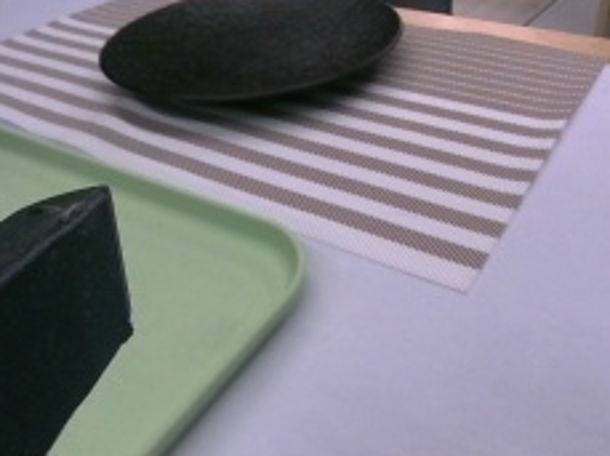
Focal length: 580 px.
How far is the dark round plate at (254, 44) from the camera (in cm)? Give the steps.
Real span ≈ 20.2 cm
Edges: (103, 68), (397, 19)
Apparent span = √((397 − 103)² + (68 − 19)²) = 298 px
Depth = focal length × real span ÷ apparent span = 580 × 20.2 ÷ 298 = 39.3 cm
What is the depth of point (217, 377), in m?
0.19
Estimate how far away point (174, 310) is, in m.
0.22
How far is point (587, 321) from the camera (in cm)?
21.6
